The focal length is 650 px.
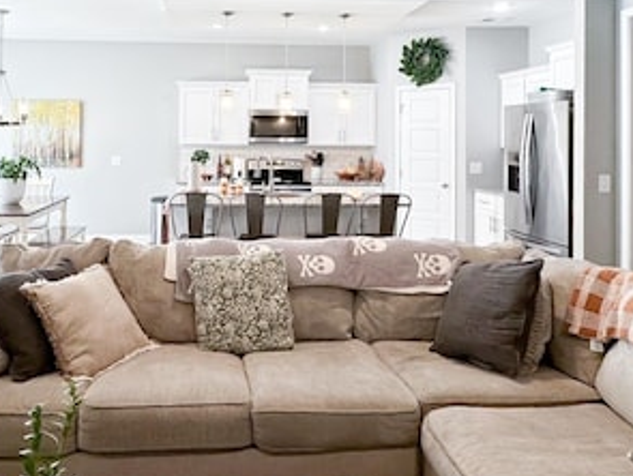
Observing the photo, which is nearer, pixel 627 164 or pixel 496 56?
pixel 627 164

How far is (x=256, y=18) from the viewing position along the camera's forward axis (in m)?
6.54

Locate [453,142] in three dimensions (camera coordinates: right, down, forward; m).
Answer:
(1.43, -1.05, 7.05)

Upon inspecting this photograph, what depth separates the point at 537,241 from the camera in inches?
219

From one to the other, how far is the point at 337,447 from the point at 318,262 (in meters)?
0.94

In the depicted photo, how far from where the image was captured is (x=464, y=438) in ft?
7.71

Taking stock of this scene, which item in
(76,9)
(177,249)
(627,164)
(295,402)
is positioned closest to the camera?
(295,402)

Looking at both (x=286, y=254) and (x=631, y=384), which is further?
(x=286, y=254)

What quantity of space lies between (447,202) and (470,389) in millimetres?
4727

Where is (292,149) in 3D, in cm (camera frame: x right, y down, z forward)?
(-33, -119, 846)

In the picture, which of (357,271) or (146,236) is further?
(146,236)

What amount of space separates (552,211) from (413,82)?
2611 mm

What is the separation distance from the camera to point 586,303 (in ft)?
9.51

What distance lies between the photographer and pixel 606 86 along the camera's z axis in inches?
193

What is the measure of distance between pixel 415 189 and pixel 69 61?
15.3 feet

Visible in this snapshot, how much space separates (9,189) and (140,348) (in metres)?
3.18

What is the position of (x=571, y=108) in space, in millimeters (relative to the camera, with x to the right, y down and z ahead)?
(1892, -1005, 5038)

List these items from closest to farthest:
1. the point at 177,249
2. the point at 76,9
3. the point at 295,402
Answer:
the point at 295,402 < the point at 177,249 < the point at 76,9

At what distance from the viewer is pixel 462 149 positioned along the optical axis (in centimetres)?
694

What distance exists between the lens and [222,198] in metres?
5.24

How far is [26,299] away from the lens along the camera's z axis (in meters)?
2.60

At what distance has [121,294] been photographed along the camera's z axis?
306cm

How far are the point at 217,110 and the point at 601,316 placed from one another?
19.9 ft
